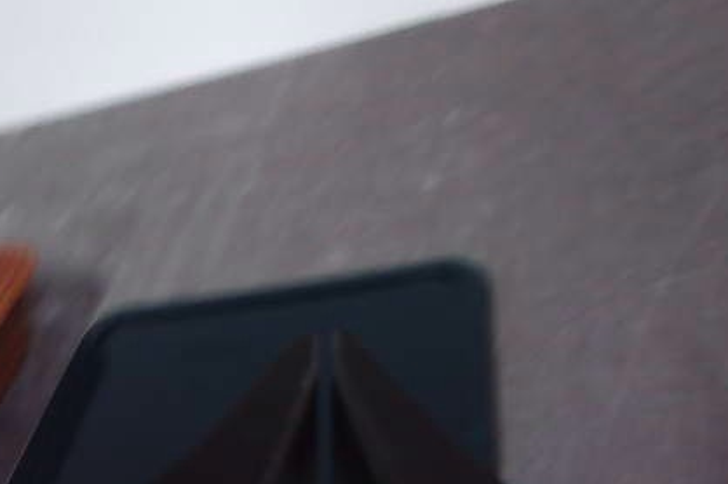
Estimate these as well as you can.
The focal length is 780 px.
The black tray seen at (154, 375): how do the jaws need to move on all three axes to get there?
Left by 100mm, down by 218mm, forward by 292mm.
